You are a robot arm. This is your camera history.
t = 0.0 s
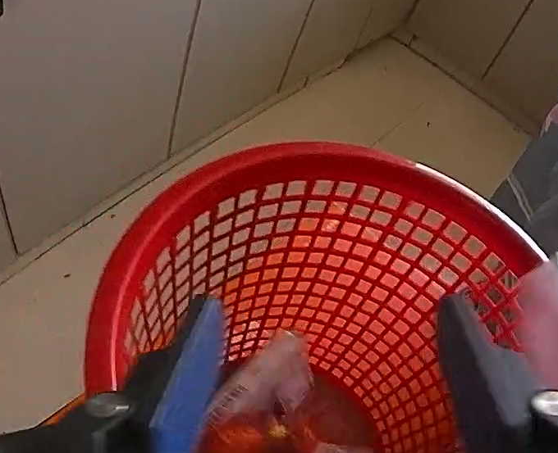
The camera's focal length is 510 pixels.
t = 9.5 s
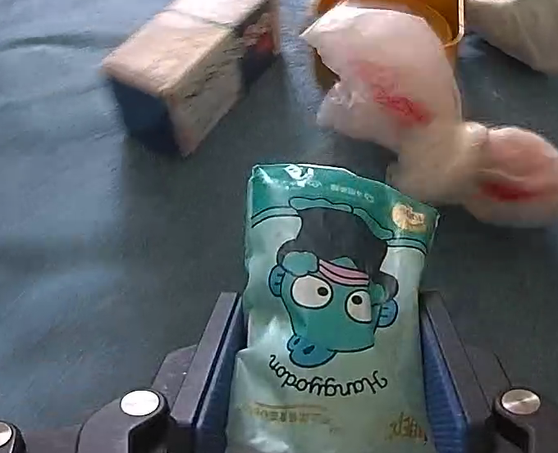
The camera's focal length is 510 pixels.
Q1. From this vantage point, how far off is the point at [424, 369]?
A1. 3.8 inches

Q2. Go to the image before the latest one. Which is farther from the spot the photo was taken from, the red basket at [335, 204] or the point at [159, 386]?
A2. the red basket at [335, 204]

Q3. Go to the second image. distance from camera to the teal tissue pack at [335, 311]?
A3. 3.9 inches

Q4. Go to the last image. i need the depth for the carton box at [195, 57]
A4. 6.6 inches

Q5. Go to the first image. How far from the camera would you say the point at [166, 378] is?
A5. 3.5 inches

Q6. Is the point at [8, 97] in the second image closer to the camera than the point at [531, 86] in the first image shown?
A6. yes

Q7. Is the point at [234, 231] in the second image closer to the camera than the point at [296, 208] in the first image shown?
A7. yes

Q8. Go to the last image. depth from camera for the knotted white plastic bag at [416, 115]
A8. 5.8 inches

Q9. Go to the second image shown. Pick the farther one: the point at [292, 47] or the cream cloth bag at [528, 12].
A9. the point at [292, 47]

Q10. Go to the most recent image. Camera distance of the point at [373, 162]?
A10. 7.3 inches

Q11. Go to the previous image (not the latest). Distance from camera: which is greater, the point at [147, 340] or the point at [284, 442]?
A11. the point at [284, 442]

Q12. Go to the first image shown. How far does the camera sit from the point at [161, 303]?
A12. 8.1 inches

